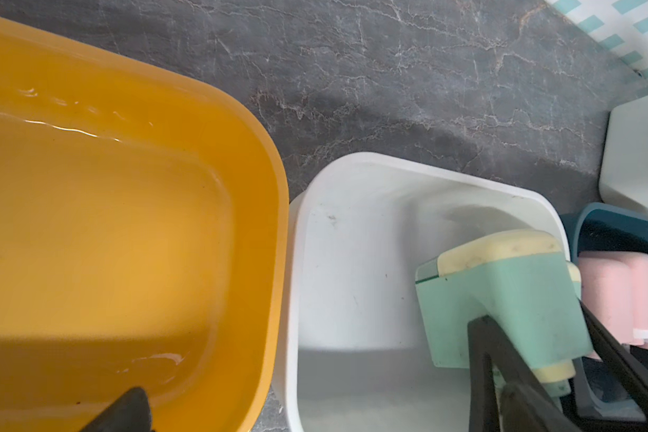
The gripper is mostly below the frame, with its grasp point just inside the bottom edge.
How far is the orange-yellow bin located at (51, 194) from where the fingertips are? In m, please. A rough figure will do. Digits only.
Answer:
0.17
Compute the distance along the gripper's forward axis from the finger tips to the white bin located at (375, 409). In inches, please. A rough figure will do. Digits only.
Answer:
4
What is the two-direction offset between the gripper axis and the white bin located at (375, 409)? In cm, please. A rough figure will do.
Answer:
4 right; 14 down
